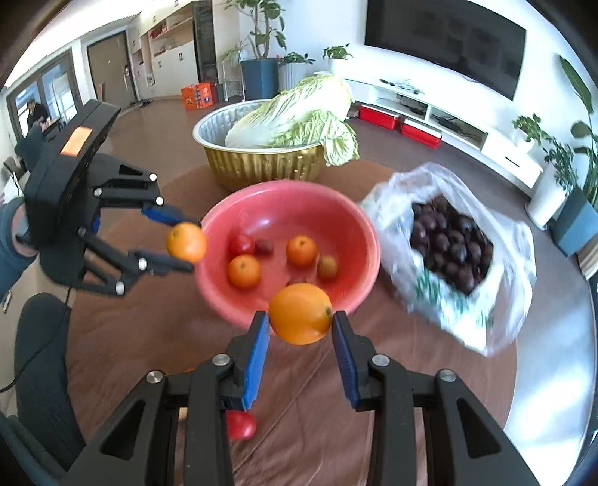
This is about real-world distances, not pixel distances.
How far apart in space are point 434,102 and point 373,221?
1.834 m

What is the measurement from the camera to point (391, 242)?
227 mm

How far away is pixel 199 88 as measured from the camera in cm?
190.9

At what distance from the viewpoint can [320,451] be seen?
0.157 m

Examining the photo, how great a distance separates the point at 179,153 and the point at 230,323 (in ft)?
5.750

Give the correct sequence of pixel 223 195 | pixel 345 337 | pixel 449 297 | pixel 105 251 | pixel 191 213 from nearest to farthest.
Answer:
pixel 345 337 → pixel 105 251 → pixel 449 297 → pixel 191 213 → pixel 223 195

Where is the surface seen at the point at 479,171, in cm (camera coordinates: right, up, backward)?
(155.3, 76.3, -142.0)

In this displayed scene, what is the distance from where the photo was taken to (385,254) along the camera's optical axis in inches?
8.98

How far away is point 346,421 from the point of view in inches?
6.91

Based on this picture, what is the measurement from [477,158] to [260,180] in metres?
2.120

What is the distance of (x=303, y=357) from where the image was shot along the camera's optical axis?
21.4 cm

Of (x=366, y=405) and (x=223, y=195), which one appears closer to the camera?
(x=366, y=405)

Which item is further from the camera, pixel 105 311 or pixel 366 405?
pixel 105 311

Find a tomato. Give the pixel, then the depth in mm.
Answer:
(241,244), 260 mm

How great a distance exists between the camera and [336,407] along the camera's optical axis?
0.184 m

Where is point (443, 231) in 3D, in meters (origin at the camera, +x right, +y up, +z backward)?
(0.201, 0.039, -0.274)

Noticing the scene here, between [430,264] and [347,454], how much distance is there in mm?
244

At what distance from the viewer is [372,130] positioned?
5.412 ft
